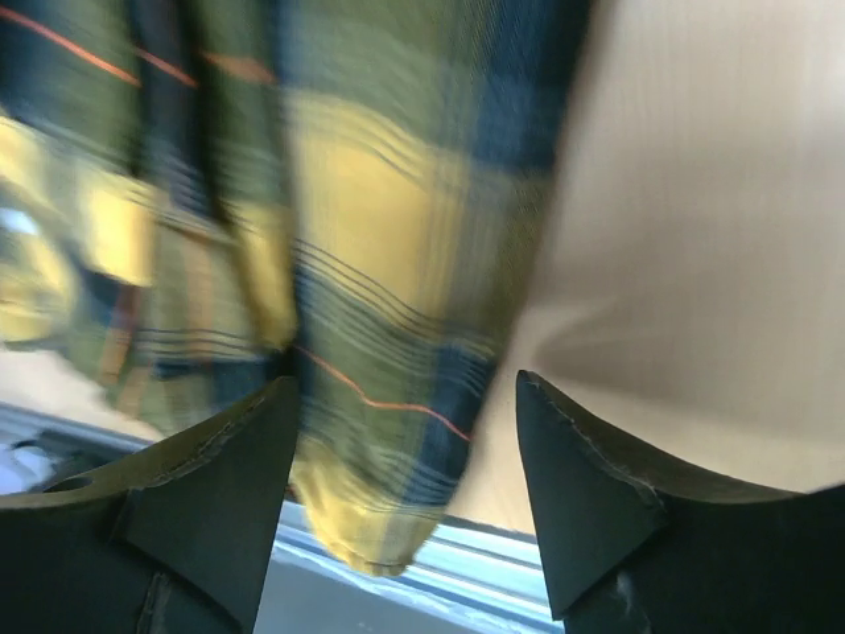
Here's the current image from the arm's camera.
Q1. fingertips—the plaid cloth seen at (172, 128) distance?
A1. 3.7in.

